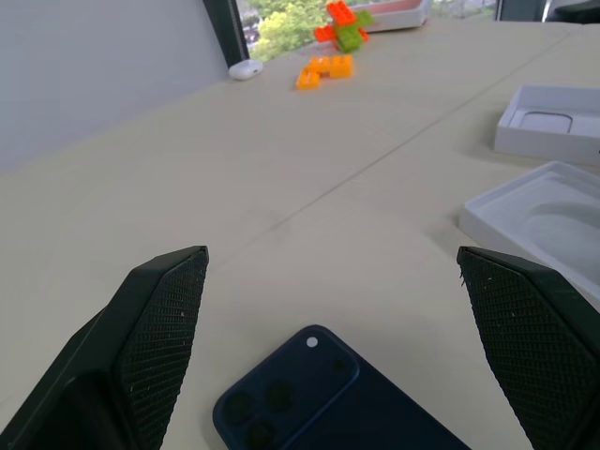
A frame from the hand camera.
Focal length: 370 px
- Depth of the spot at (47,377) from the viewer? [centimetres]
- The depth is 5.6 cm.
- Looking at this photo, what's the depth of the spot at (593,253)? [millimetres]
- The spot at (593,253) sits about 212 mm away.
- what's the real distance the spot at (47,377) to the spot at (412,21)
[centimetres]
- I get 67.7 cm.
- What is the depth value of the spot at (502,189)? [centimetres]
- The depth is 25.4 cm.
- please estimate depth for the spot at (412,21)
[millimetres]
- Close to 589 mm.
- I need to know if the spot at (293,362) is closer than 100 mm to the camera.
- No
